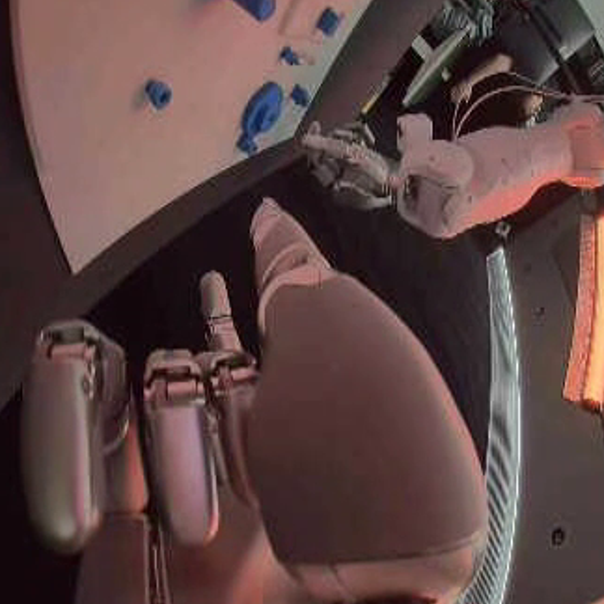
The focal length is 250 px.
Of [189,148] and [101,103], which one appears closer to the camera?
[101,103]

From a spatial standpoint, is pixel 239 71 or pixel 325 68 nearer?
pixel 239 71

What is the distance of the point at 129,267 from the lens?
28.1cm

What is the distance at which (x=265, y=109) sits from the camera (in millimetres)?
264

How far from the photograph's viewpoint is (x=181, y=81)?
0.479 feet

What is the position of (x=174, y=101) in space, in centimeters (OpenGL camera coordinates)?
(-9.5, 12.6, -15.5)

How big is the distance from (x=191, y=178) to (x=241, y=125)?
0.079m

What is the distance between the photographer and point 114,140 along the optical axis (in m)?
0.129

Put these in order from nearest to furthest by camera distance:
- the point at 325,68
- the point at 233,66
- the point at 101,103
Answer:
the point at 101,103, the point at 233,66, the point at 325,68

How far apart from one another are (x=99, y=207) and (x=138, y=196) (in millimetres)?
46

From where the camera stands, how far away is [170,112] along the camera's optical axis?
0.161 meters

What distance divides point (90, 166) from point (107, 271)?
0.150 m

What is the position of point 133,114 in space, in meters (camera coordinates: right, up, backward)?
(-0.111, 0.104, -0.129)

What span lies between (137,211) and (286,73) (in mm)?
216

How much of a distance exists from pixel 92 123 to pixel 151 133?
60mm

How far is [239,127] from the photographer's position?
27.4 cm

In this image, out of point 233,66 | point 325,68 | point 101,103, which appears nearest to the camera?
point 101,103

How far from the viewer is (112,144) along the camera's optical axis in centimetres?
13.0

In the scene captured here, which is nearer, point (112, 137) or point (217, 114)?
point (112, 137)

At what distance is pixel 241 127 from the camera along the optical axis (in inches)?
10.88

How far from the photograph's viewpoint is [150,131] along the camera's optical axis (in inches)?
6.14

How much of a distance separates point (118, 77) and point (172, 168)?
12.5cm

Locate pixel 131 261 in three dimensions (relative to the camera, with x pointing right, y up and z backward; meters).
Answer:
(-0.219, 0.045, -0.277)
